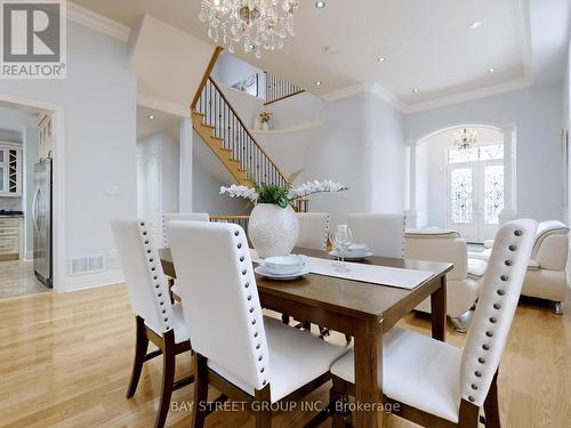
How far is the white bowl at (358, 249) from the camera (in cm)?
174.5
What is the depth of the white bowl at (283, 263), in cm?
131.5
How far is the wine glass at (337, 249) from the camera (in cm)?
158.0
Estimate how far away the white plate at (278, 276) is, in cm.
130.0
